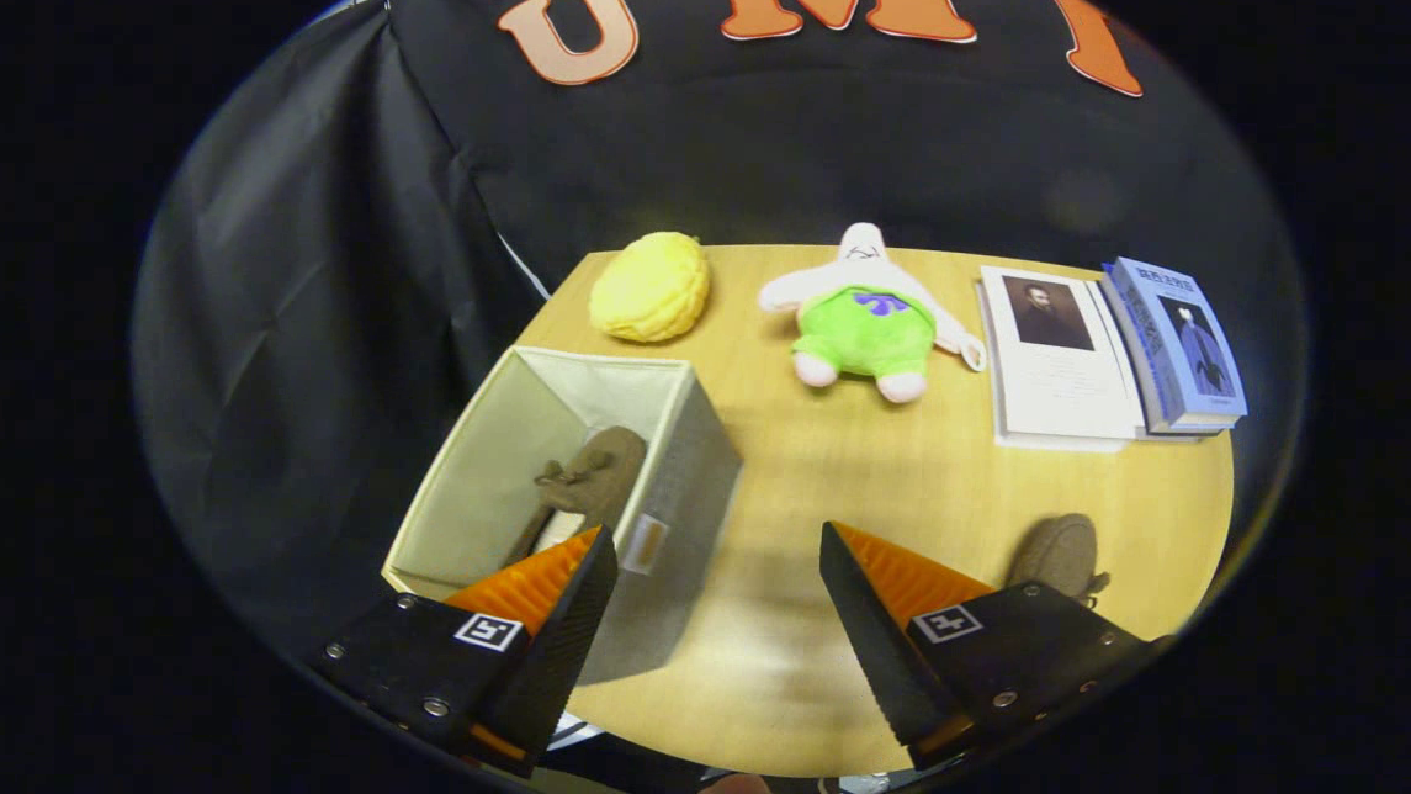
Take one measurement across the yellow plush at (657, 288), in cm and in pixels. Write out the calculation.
True size ≈ 14.7 cm
Edges: (590, 288), (710, 288)
Size in pixels = 710 − 590 = 120 px
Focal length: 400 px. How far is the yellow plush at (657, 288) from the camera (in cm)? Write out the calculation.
Depth = focal length × true size / size in pixels = 400 × 14.7 / 120 = 49.0 cm
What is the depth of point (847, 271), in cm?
36.7
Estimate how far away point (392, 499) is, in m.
0.64
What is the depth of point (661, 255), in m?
0.48
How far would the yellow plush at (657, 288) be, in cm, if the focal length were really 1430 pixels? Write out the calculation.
Depth = focal length × true size / size in pixels = 1430 × 14.7 / 120 = 175.2 cm
